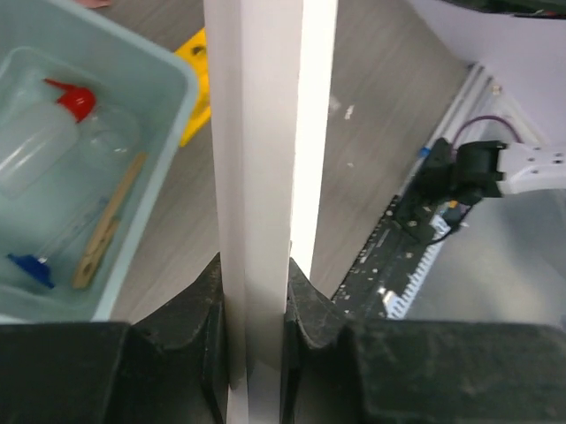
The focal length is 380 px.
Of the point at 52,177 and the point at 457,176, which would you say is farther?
the point at 457,176

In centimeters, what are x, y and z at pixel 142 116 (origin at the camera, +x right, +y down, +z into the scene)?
(-18.2, -12.4, 48.3)

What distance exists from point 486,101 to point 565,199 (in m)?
0.301

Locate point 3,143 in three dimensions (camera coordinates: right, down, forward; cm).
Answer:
(-29.3, -7.2, 37.9)

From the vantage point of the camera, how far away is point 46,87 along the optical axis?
1.466 feet

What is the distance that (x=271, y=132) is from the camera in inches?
2.82

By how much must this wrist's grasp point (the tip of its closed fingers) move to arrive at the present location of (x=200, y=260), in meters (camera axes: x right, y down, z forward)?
(-0.100, 0.046, 0.362)

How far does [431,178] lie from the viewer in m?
0.674

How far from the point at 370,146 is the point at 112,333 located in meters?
0.659

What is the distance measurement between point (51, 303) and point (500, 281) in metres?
0.764

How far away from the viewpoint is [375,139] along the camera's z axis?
66.9 centimetres

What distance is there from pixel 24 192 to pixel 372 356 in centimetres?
49.7

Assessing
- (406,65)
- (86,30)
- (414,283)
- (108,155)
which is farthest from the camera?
(406,65)

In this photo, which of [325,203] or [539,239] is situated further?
[539,239]

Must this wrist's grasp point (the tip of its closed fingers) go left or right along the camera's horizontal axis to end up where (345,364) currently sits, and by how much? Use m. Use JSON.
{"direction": "right", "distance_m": 0.019}

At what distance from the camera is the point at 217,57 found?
6.8cm

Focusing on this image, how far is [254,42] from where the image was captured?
6.4 centimetres

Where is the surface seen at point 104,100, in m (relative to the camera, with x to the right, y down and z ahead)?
(-0.224, -0.141, 0.466)

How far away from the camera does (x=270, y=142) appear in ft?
0.238

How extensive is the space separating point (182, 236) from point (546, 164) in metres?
0.493

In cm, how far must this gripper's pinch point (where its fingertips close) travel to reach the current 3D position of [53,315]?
33.0

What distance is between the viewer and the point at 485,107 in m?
0.797

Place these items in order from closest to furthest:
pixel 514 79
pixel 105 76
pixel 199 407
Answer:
pixel 199 407 → pixel 105 76 → pixel 514 79

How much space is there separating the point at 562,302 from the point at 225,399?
0.951 m

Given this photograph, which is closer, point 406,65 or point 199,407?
point 199,407

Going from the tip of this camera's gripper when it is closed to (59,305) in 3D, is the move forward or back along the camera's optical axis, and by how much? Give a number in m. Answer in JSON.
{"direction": "forward", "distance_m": 0.257}

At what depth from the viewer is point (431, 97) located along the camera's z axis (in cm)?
74.1
